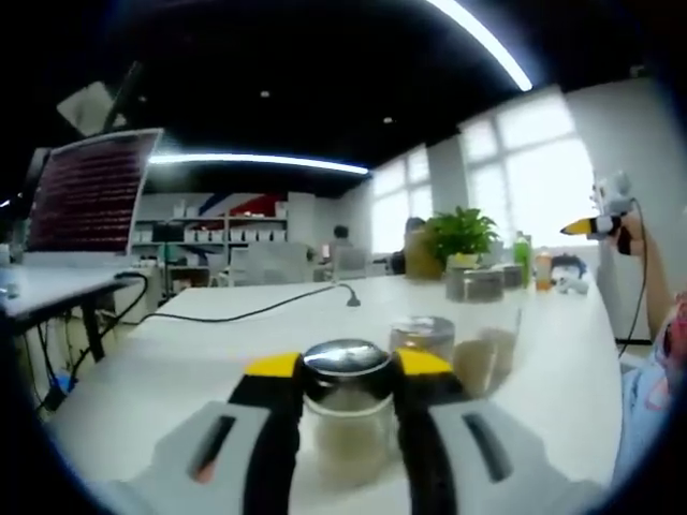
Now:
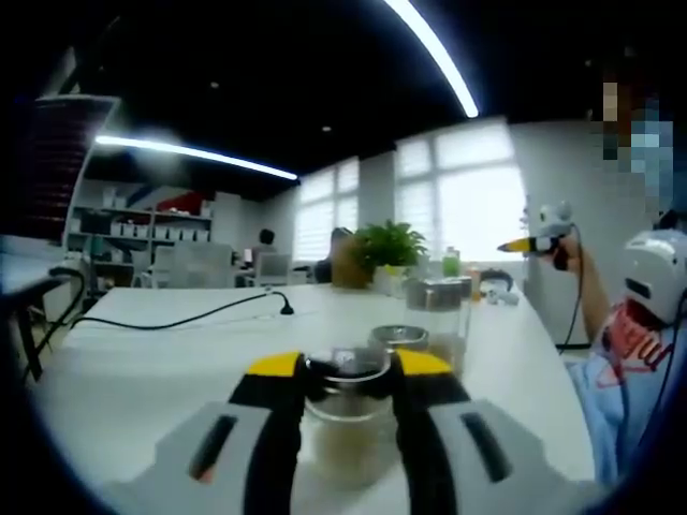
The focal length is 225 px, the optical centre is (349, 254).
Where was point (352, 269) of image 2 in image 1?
[425, 260]
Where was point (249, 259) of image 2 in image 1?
[327, 254]
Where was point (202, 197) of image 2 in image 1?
[275, 199]
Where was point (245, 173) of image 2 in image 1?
[314, 172]
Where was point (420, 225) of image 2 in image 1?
[491, 210]
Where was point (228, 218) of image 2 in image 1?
[303, 217]
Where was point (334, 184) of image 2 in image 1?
[405, 174]
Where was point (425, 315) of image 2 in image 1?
[463, 307]
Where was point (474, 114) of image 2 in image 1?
[529, 87]
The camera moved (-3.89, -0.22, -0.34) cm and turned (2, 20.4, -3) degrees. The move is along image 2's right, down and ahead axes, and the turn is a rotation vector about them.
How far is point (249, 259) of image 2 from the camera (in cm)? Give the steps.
Match in image 1: (327, 254)
Lens distortion: too large to triangulate
Depth ≈ 301.4 cm
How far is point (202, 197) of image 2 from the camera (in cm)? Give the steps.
Match in image 1: (275, 199)
Lens distortion: too large to triangulate
Depth ≈ 419.7 cm
